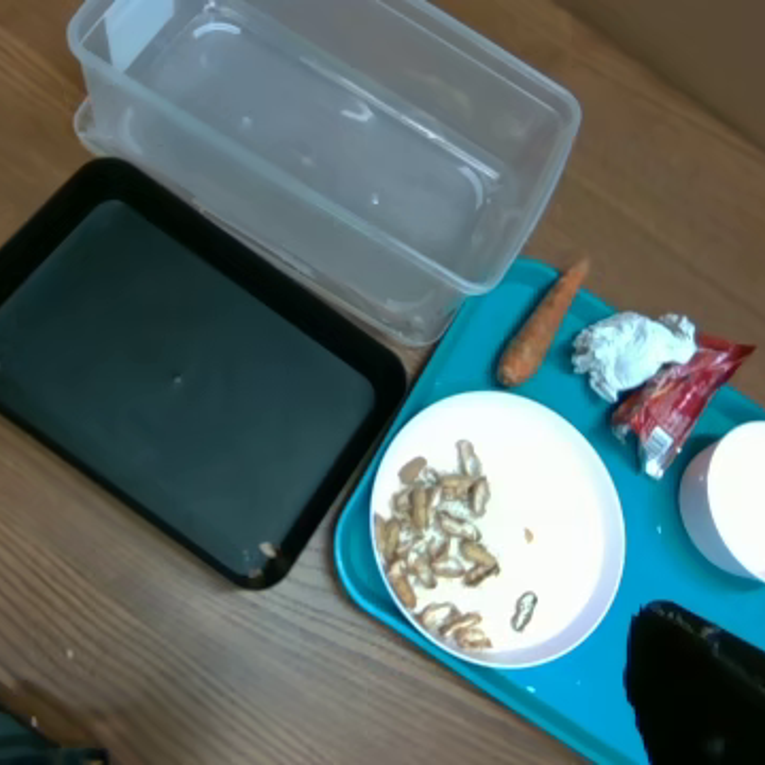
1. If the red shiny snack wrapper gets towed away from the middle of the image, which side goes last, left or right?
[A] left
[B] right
[A] left
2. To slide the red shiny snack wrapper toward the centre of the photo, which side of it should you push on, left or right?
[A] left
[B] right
[B] right
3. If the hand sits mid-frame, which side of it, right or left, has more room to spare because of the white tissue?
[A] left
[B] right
[A] left
